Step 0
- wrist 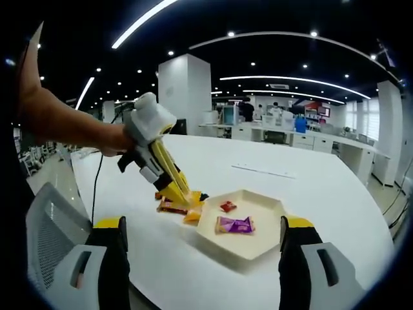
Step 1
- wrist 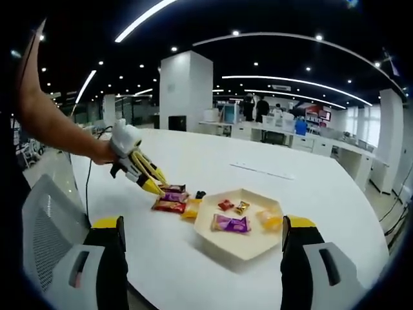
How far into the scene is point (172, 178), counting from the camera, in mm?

496 millimeters.

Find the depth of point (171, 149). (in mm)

854 millimeters.

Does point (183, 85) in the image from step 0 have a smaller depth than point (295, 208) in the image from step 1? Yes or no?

No.

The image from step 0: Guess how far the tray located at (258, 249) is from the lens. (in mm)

203 millimeters.

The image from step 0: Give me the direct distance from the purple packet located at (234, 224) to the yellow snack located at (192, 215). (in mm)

99 millimeters.

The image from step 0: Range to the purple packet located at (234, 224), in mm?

256 millimeters.

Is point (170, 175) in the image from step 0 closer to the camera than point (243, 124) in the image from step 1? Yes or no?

Yes.

